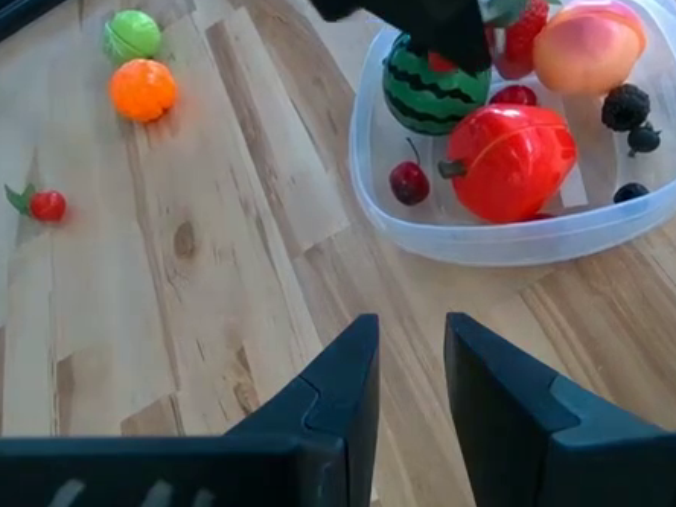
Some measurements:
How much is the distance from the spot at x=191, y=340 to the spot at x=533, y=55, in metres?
0.266 metres
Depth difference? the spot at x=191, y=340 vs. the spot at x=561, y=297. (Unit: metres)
0.074 metres
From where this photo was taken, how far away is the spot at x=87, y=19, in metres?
0.594 metres
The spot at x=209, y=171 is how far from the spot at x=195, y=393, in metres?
0.169 metres
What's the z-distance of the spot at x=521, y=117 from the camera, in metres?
0.243 metres
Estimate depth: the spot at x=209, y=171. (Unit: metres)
0.381 metres
